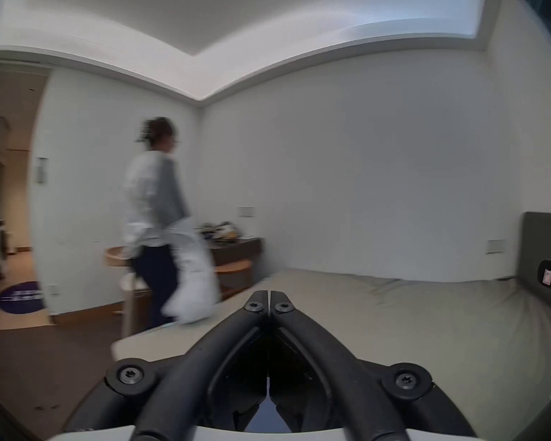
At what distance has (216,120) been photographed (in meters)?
2.195

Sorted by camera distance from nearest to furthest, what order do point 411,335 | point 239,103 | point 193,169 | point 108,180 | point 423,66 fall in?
point 411,335 < point 423,66 < point 108,180 < point 239,103 < point 193,169

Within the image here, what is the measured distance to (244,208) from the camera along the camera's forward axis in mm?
2043

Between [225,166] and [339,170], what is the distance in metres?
1.255

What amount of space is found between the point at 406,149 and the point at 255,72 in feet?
5.218

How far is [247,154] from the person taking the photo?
1977mm

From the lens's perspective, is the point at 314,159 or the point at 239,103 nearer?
the point at 314,159

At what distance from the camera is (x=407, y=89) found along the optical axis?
112.5cm

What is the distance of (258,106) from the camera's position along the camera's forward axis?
1863 millimetres

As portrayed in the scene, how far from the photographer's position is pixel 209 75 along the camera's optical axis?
202.8 centimetres

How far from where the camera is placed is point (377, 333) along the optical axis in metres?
0.757

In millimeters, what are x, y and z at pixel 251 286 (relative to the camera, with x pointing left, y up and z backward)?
(199, -560, -1659)

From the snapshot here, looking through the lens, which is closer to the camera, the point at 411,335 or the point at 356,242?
the point at 411,335

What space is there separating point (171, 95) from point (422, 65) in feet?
8.647

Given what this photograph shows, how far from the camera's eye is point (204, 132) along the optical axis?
232.2 centimetres

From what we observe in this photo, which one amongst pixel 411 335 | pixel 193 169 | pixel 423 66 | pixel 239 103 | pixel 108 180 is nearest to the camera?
pixel 411 335

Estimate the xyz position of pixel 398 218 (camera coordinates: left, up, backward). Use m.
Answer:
(-0.888, 0.003, -1.301)

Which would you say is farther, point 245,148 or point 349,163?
point 245,148

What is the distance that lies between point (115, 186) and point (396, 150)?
2494 millimetres

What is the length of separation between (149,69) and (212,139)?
1.198 meters

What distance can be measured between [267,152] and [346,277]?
1.311 meters

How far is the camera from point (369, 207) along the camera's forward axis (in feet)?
4.630

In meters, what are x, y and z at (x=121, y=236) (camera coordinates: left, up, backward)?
(1.523, -0.192, -1.637)
